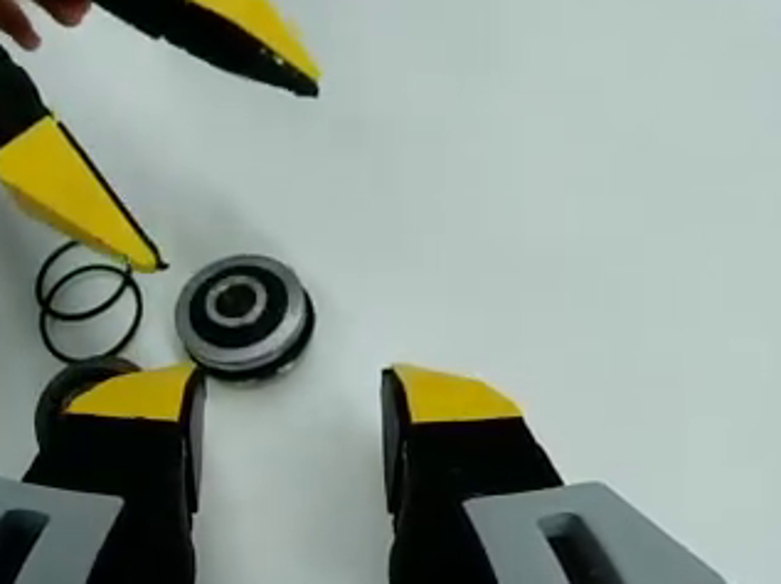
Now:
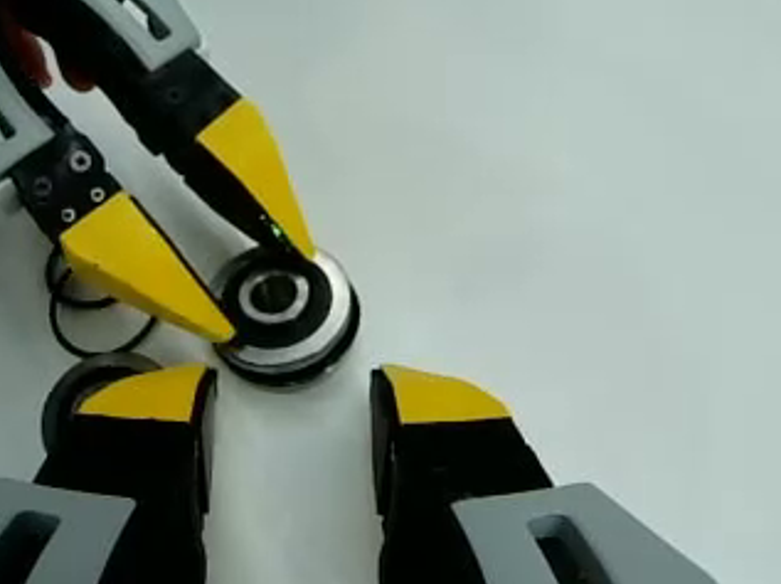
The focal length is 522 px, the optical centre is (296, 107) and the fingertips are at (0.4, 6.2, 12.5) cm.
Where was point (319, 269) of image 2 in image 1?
[277, 278]
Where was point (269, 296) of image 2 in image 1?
[231, 303]
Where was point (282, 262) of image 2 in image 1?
[245, 271]
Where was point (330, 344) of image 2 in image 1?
[286, 345]
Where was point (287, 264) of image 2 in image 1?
[249, 274]
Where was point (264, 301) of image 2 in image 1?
[227, 307]
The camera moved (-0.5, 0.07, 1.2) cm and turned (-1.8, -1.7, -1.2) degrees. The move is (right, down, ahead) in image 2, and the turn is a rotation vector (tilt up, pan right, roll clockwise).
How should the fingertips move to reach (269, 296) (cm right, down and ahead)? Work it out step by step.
Same point in image 1: (231, 303)
Lens distortion: too large to triangulate
Estimated depth ≈ 13.4 cm
Right of the camera ≈ -0.7 cm
Down from the camera ≈ 5.1 cm
Offset = (right, down, depth) − fingertips = (-0.7, 5.1, 13.4) − (0.4, 6.2, 12.5) = (-1.1, -1.1, 0.9) cm
Between the fingers? maybe
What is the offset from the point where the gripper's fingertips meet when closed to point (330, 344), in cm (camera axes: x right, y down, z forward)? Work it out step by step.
Same point in image 1: (286, 345)
Lens distortion: too large to triangulate
Estimated depth ≈ 12.5 cm
Right of the camera ≈ 0.9 cm
Down from the camera ≈ 6.1 cm
Offset = (right, down, depth) − fingertips = (0.9, 6.1, 12.5) − (0.4, 6.2, 12.5) = (0.5, -0.1, 0.0) cm
Between the fingers? yes
